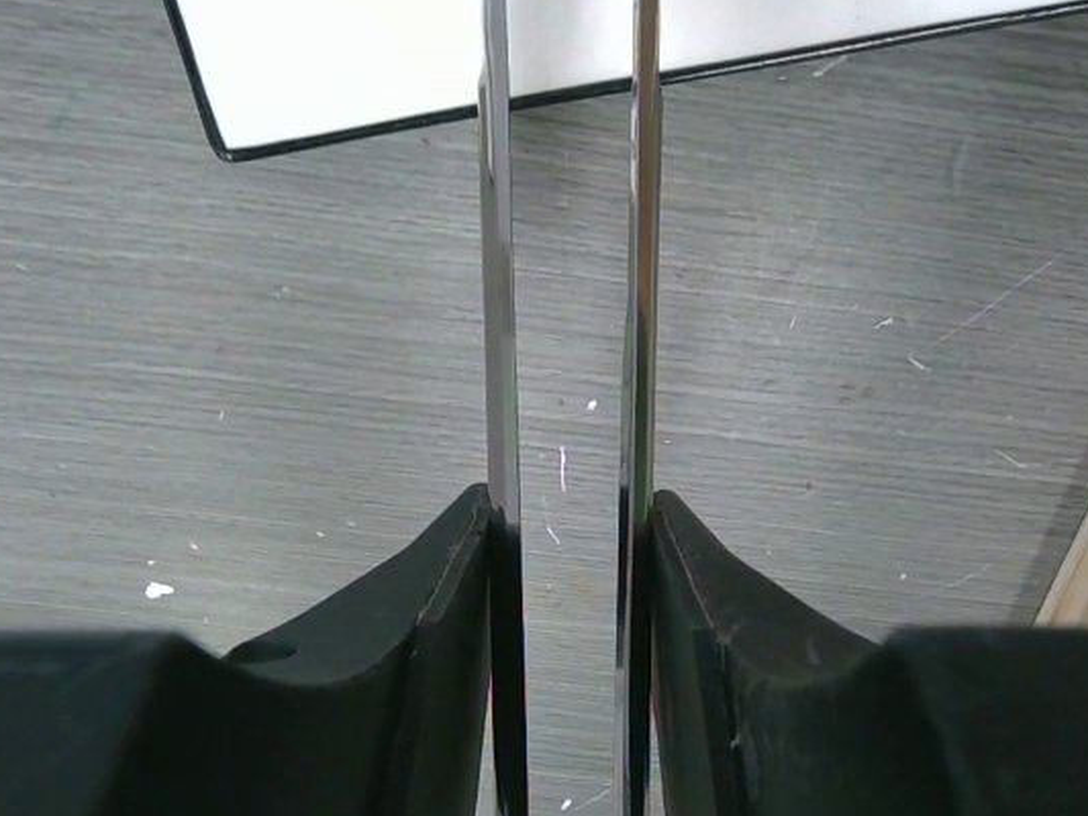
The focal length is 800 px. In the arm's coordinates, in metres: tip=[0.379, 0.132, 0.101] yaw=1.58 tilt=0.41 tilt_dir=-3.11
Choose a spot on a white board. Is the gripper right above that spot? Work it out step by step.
White board: at (329, 21)
Spot straight below the gripper: (578, 330)
Offset right in the image ≈ -0.053 m
Offset up in the image ≈ 0.080 m
Image right, in the arm's axes = (cos(yaw), sin(yaw)) = (cos(1.58), sin(1.58)) = (-0.009, 1.000)
Image up, in the arm's axes = (-sin(yaw), cos(yaw)) = (-1.000, -0.009)
Move = offset right × image right + offset up × image up = -0.053 × (-0.009, 1.000) + 0.080 × (-1.000, -0.009) = (-0.080, -0.054) m
New position = tip + move = (0.379, 0.132) + (-0.080, -0.054) = (0.299, 0.078) m
Length of the move = √((-0.080)² + (-0.054)²) = 0.097 m
Lined up (within 0.02 m)? 0.097 ≥ 0.02, so no
